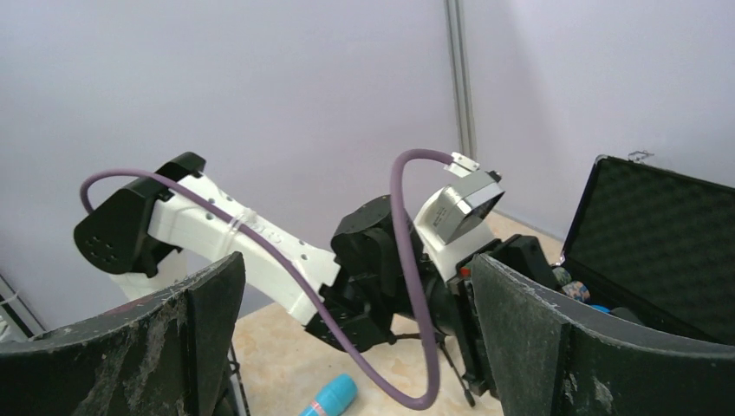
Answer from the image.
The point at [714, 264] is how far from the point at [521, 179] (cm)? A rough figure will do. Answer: 43 cm
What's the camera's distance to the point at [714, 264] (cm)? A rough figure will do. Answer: 50 cm
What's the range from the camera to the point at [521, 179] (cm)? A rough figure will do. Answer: 90 cm
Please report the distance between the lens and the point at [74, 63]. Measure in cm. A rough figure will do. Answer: 59 cm
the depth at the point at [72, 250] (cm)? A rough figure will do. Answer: 68 cm
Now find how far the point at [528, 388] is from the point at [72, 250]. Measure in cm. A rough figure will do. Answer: 82 cm
